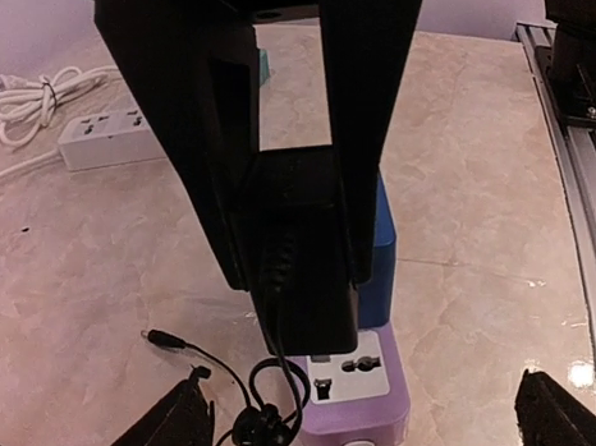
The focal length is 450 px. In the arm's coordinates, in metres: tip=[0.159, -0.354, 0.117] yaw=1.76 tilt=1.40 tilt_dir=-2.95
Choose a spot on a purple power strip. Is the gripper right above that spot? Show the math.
Purple power strip: pixel (348, 395)
Spot straight below the gripper: below the image
Offset right in the image: about -0.007 m
Offset up in the image: about 0.042 m
Image right, in the arm's axes = (cos(yaw), sin(yaw)) = (cos(1.76), sin(1.76)) = (-0.188, 0.982)
Image up, in the arm's axes = (-sin(yaw), cos(yaw)) = (-0.982, -0.188)
Move = offset right * image right + offset up * image up = -0.007 * (-0.188, 0.982) + 0.042 * (-0.982, -0.188) = (-0.040, -0.015) m
New position = tip + move = (0.159, -0.354) + (-0.040, -0.015) = (0.119, -0.369) m
Length of the move = sqrt((-0.040)^2 + (-0.015)^2) = 0.043 m
Lined up (within 0.02 m)? 0.043 >= 0.02, so no
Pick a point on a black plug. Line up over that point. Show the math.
Black plug: pixel (310, 253)
Spot straight below the gripper: below the image
Offset right in the image: about -0.011 m
Offset up in the image: about 0.026 m
Image right, in the arm's axes = (cos(yaw), sin(yaw)) = (cos(1.76), sin(1.76)) = (-0.188, 0.982)
Image up, in the arm's axes = (-sin(yaw), cos(yaw)) = (-0.982, -0.188)
Move = offset right * image right + offset up * image up = -0.011 * (-0.188, 0.982) + 0.026 * (-0.982, -0.188) = (-0.023, -0.016) m
New position = tip + move = (0.159, -0.354) + (-0.023, -0.016) = (0.136, -0.370) m
Length of the move = sqrt((-0.023)^2 + (-0.016)^2) = 0.028 m
Lined up already (within 0.02 m)? 0.028 >= 0.02, so no
